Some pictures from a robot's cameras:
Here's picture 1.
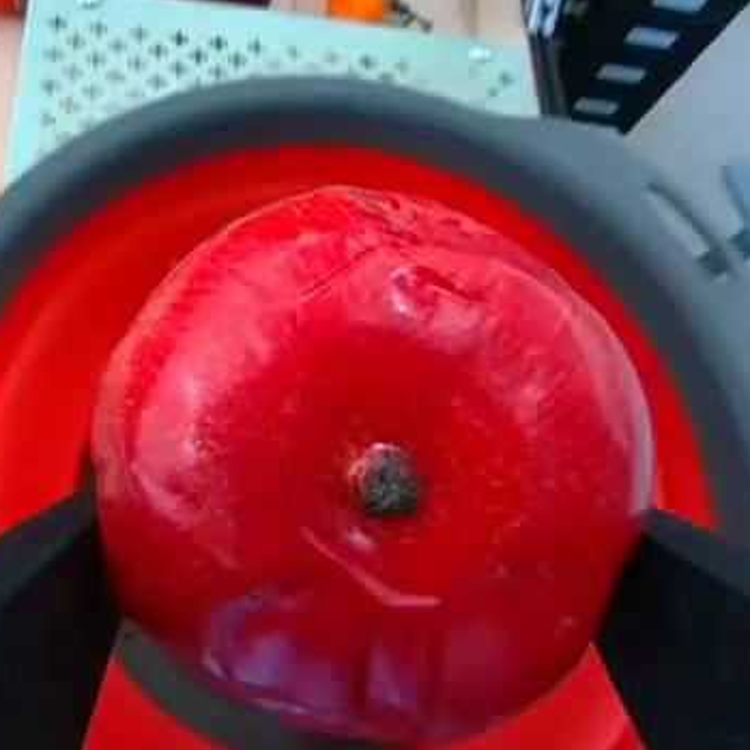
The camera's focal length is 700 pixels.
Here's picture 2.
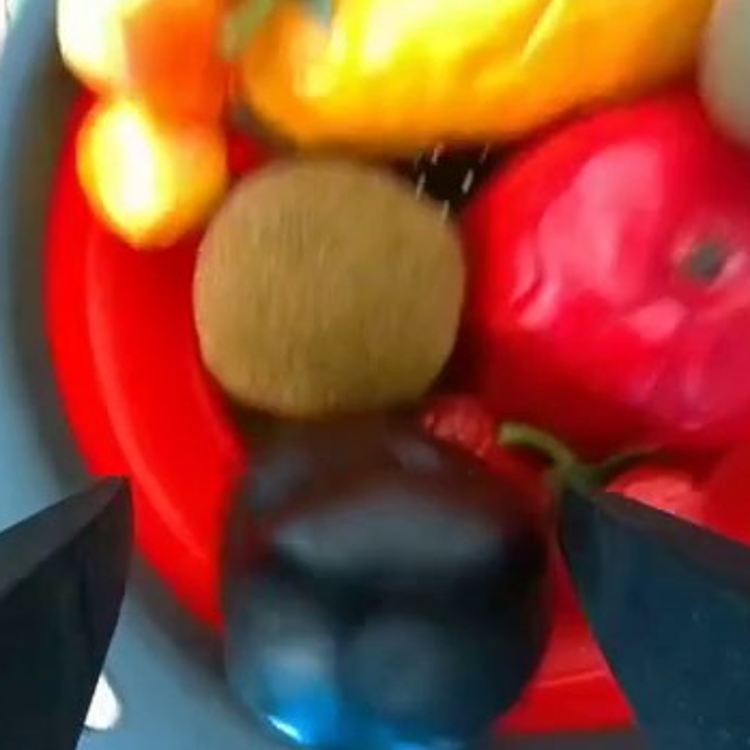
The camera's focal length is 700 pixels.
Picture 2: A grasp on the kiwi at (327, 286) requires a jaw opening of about 53 mm.
